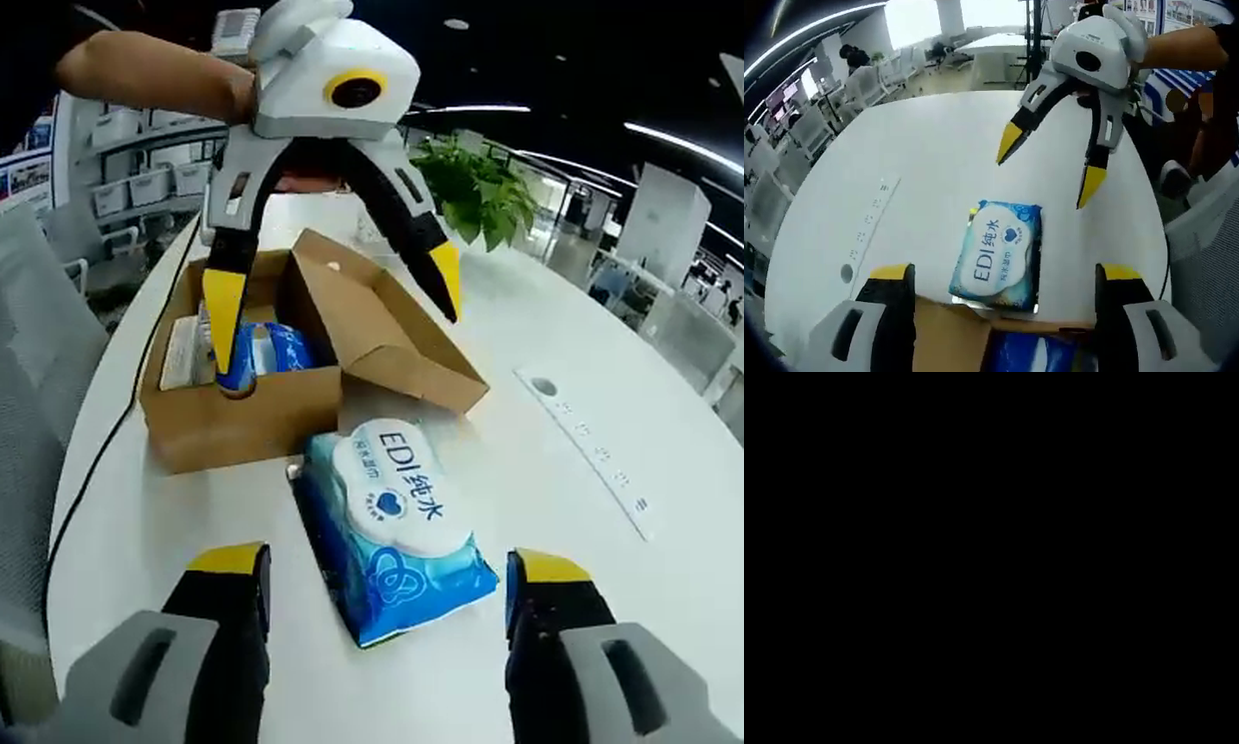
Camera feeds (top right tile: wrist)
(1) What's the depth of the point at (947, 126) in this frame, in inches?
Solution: 19.3 inches
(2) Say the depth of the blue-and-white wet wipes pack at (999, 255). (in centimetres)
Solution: 19.3 centimetres
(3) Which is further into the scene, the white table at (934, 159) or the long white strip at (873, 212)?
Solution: the white table
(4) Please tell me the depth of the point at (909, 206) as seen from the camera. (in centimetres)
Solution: 33.2 centimetres
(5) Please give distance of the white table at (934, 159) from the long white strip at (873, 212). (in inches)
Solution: 7.2 inches
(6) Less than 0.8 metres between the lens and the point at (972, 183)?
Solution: yes
